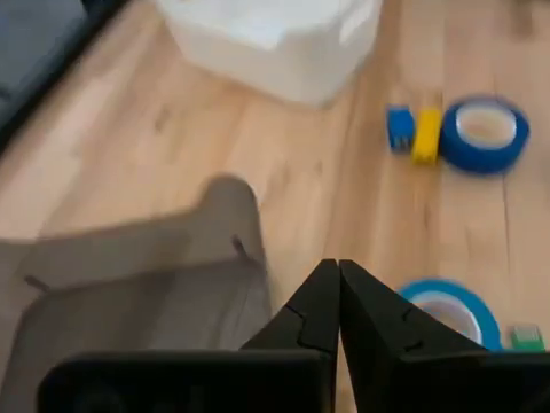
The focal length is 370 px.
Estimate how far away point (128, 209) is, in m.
0.299
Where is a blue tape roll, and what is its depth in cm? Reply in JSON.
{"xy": [479, 158], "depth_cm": 26.4}
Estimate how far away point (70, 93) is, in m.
0.393
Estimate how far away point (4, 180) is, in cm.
33.2
